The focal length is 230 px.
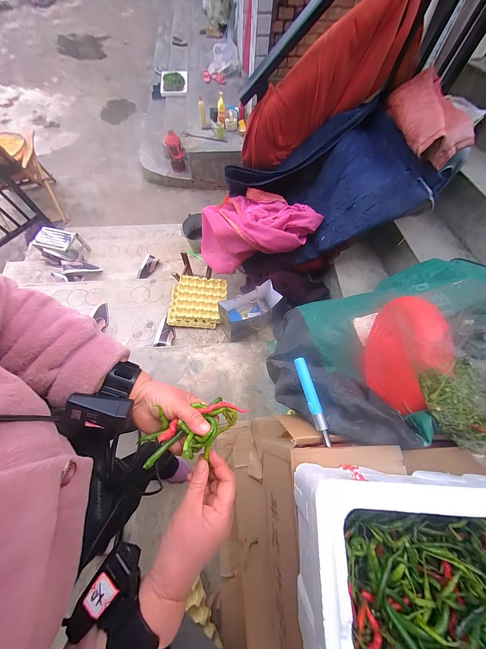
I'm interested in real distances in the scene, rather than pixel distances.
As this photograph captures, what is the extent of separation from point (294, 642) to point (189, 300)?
4.253ft

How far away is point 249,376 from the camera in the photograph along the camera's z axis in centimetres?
119.2

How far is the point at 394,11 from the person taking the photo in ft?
2.71

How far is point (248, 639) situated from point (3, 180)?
3.13 metres

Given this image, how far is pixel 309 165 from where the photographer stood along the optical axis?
1.20 m

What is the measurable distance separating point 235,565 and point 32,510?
1.08m

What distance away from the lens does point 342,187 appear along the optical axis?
113.9cm

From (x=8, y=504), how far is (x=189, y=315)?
124.1 centimetres

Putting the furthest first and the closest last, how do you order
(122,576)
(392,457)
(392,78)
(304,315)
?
(392,78) > (304,315) > (392,457) > (122,576)

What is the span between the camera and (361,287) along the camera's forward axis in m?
1.22

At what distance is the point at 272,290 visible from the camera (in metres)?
1.15

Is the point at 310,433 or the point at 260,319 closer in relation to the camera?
the point at 310,433

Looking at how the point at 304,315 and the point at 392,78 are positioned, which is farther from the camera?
the point at 392,78

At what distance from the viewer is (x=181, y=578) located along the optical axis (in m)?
0.23

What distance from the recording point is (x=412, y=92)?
0.98 metres

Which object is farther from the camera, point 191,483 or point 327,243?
point 327,243

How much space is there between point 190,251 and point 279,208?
0.95 metres

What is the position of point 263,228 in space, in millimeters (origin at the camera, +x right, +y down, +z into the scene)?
(105, -490, 1152)

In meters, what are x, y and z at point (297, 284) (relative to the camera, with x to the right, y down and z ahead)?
(0.296, -0.216, 1.224)

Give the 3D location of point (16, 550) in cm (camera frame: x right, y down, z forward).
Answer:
(-15.3, 15.3, 15.3)

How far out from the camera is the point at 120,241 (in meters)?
2.13

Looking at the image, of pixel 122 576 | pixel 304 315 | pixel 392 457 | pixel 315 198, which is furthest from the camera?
pixel 315 198

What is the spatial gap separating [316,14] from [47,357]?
1383 millimetres
